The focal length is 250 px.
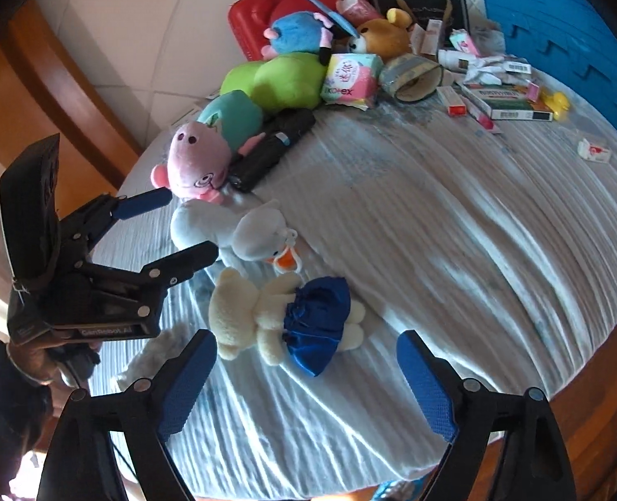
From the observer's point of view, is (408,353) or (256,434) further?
(256,434)

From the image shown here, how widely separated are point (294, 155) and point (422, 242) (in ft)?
0.63

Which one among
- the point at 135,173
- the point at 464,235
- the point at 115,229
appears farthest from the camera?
the point at 135,173

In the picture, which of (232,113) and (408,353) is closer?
(408,353)

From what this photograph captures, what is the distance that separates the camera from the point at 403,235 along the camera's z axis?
0.643ft

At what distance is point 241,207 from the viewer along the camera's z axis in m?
0.27

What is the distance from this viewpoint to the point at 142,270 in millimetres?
122

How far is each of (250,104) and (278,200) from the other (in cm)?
16.0

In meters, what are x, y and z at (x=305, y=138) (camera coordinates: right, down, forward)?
(-0.004, -0.148, 0.314)

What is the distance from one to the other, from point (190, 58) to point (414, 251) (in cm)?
76.3

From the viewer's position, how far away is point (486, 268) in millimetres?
158

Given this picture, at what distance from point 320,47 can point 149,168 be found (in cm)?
43.8

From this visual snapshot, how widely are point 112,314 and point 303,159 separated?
256 millimetres

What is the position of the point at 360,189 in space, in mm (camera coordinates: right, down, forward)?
(50, -60, 237)

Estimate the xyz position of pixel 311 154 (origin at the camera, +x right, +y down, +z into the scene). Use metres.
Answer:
(0.004, -0.116, 0.292)

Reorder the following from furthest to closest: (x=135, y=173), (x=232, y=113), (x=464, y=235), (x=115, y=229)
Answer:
(x=135, y=173) > (x=115, y=229) > (x=232, y=113) > (x=464, y=235)

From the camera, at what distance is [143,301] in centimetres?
11.2

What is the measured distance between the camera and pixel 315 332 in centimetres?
14.8

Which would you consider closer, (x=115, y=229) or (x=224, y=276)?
(x=224, y=276)

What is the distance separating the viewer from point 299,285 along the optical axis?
0.17 meters

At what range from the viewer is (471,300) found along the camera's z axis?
0.15 metres

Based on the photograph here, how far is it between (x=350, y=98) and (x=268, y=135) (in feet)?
0.41

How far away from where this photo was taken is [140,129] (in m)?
0.62
